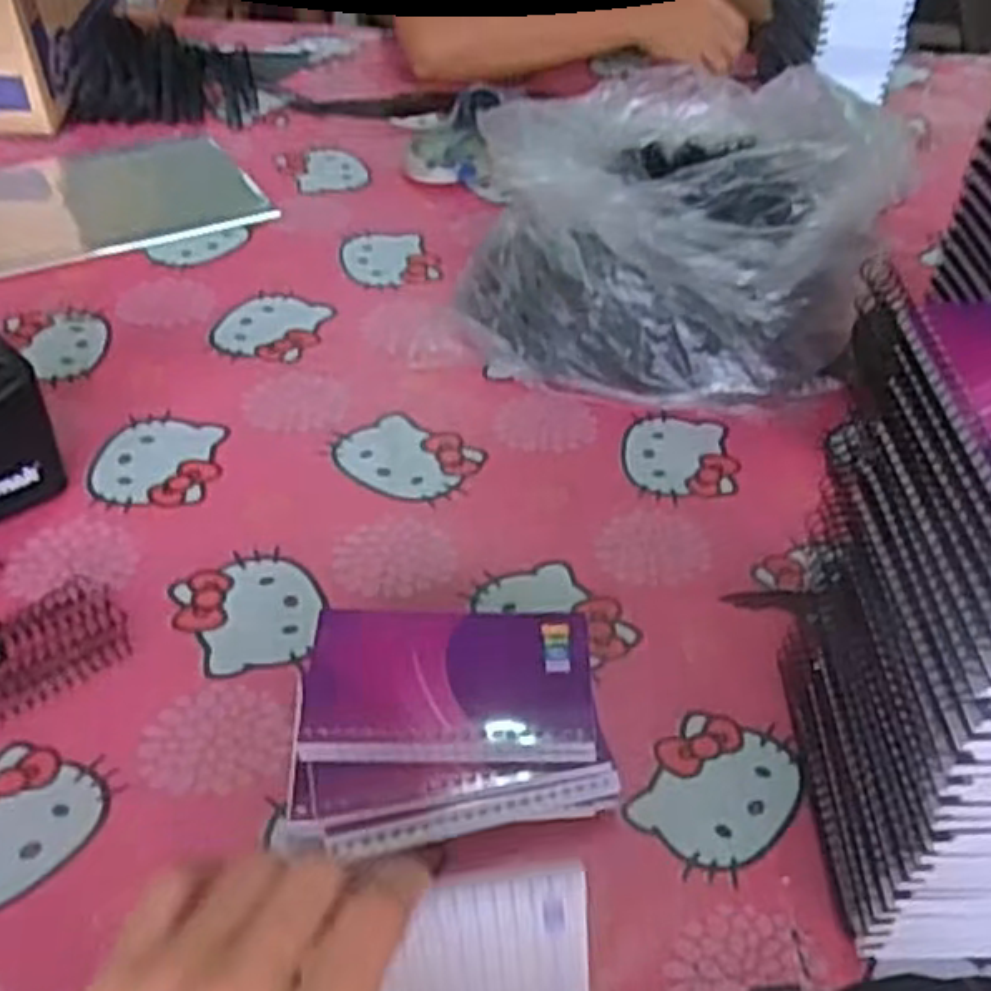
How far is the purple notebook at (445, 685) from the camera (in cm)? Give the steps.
Endpoints: (299, 693), (594, 695)
Actual span ≈ 13.5 cm
Span in the image = √((594 − 299)² + (695 − 693)²) = 295 px
Focal length ≈ 1110 px
Distance = focal length × actual span / span in the image = 1110 × 13.5 / 295 = 50.8 cm
